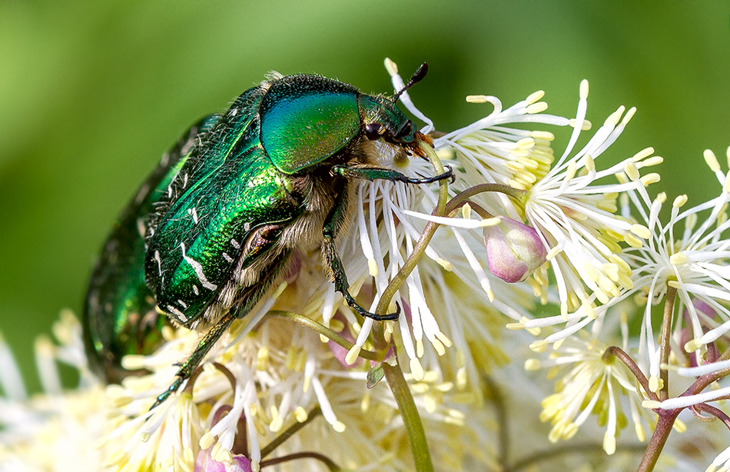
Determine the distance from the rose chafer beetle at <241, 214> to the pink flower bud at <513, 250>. 1.4 cm.
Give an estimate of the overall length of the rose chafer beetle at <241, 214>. 2.4 cm.
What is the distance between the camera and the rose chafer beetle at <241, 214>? 6.1 cm.
